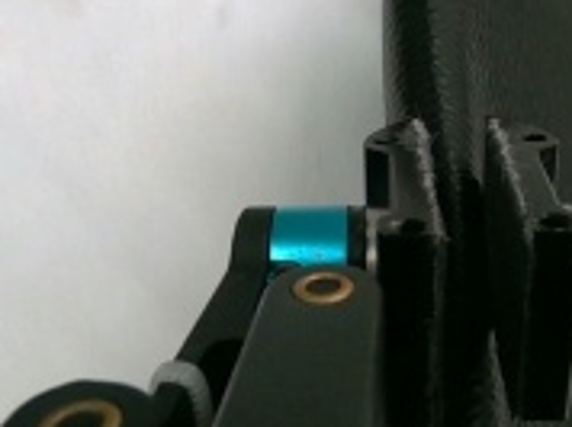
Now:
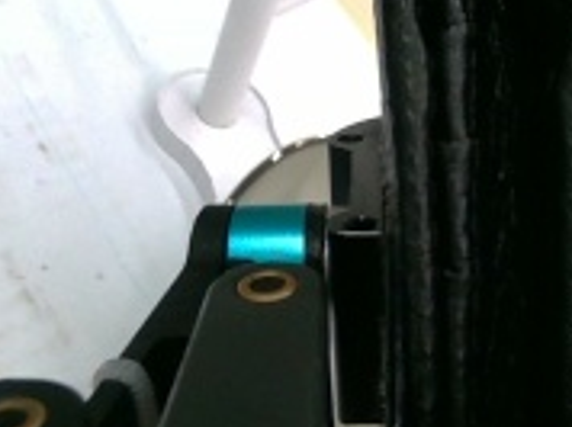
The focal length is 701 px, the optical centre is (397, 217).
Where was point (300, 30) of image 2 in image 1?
out of view
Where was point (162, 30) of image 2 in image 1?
out of view
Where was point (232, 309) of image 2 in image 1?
on the gripper
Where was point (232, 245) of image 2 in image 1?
on the gripper
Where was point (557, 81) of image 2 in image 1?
moved
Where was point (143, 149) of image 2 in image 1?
out of view
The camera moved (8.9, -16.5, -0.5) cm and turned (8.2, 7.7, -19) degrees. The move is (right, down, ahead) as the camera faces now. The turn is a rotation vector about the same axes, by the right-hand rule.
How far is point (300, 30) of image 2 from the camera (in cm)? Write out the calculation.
In image 1: out of view, so can't triangulate
Estimated depth ≈ 43.1 cm
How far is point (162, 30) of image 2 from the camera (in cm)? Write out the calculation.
In image 1: out of view, so can't triangulate
Estimated depth ≈ 38.3 cm
